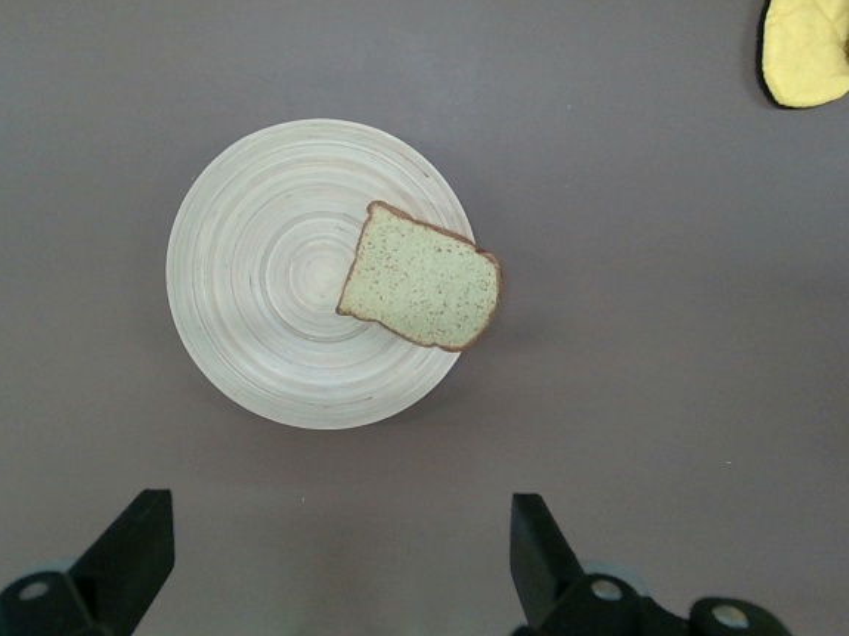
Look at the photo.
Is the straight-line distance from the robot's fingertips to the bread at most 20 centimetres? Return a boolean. false
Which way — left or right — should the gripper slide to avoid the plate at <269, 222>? right
